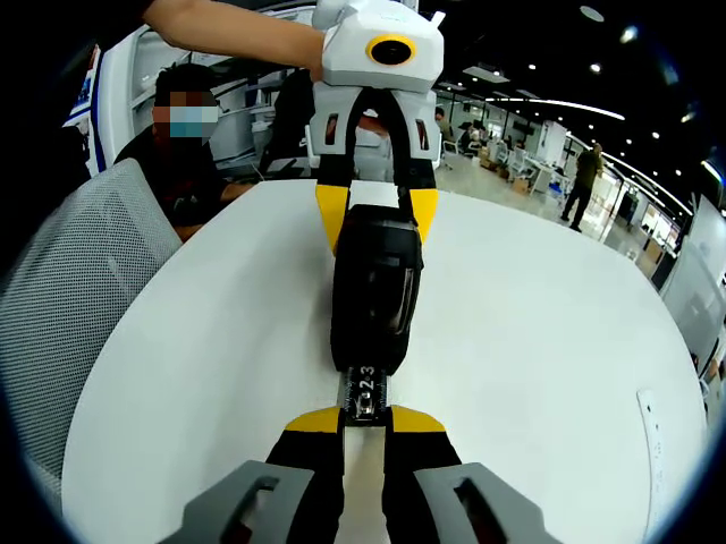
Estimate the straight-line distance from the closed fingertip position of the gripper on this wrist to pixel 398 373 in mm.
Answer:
34

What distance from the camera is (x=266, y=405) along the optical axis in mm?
128

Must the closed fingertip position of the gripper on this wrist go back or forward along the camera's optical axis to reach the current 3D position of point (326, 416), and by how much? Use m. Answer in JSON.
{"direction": "back", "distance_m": 0.035}

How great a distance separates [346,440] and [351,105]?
0.687 feet

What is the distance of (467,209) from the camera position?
39.6cm

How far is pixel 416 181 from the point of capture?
0.492ft

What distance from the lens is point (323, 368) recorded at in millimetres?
153

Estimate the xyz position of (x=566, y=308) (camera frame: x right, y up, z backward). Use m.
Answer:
(0.239, -0.023, -0.212)

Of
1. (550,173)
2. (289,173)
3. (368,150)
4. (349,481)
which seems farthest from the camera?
(550,173)

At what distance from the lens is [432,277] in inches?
9.22

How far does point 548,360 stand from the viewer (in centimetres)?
16.0

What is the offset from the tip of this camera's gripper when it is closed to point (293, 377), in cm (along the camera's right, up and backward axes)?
(-5.2, 0.4, -1.9)

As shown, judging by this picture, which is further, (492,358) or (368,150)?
(368,150)

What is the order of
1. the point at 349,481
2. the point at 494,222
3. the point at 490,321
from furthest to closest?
the point at 494,222, the point at 490,321, the point at 349,481

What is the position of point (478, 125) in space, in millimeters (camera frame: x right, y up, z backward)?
(2541, 3737, -4086)

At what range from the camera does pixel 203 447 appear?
0.318ft

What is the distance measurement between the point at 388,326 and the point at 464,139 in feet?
18.809

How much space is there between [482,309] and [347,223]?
0.150 metres

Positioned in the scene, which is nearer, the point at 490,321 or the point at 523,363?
the point at 523,363

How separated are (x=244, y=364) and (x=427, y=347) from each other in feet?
0.436

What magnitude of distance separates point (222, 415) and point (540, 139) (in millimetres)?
6144

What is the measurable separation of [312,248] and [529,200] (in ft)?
13.425

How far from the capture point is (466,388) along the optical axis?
5.71 inches

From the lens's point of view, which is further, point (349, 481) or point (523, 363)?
point (523, 363)

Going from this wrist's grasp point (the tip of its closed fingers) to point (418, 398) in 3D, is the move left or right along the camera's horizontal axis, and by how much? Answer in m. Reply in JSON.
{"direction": "right", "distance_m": 0.029}

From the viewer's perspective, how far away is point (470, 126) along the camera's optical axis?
4159 mm

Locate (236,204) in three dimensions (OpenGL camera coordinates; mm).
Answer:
(-225, 147, -355)
